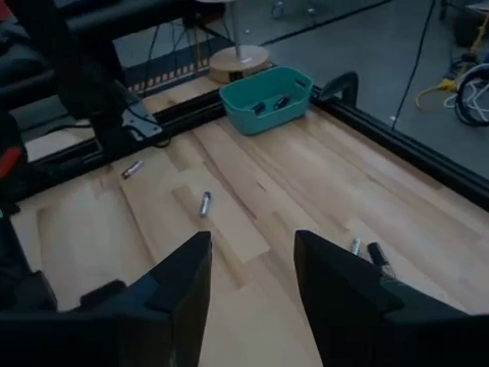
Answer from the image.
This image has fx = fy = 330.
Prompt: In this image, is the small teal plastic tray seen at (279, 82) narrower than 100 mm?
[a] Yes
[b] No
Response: b

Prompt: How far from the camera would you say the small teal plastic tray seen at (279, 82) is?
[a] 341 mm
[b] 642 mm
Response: b

